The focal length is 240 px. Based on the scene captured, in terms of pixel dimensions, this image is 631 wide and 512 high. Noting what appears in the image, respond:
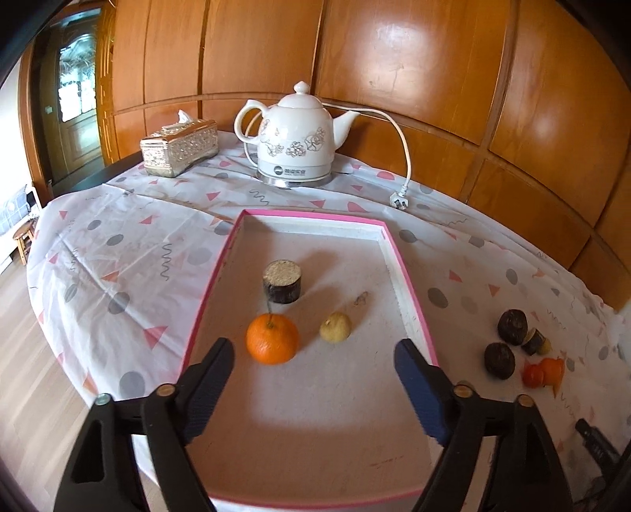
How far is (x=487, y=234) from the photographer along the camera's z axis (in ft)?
1.290

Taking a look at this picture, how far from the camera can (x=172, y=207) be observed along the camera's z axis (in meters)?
0.337

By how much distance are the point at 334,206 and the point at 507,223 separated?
0.408 m

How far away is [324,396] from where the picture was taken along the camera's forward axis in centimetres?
16.7

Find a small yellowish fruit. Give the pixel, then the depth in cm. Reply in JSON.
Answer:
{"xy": [335, 327], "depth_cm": 19.2}

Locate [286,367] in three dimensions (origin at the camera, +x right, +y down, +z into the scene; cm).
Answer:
(-2.2, 7.4, 18.1)

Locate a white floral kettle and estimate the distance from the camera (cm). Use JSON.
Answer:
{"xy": [294, 138], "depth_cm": 35.7}

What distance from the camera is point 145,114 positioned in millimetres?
639

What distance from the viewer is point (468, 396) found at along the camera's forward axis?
64 millimetres

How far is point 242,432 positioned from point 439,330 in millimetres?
209

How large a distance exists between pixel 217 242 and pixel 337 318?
7.28 inches

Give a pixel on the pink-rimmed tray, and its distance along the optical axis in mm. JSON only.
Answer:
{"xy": [410, 303], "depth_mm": 219}

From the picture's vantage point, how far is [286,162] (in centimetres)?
38.8

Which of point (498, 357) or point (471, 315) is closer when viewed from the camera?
point (498, 357)

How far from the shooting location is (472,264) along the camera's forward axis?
324 mm

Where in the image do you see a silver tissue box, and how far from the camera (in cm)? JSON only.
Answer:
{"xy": [179, 147], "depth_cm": 41.2}

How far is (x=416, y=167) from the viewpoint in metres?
0.448

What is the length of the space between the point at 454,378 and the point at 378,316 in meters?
0.100

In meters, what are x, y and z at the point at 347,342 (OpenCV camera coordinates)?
(0.029, 0.060, 0.205)

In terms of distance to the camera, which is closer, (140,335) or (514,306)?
(140,335)

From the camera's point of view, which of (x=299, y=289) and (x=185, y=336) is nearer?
(x=185, y=336)

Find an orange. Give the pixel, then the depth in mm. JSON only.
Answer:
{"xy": [272, 338], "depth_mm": 164}
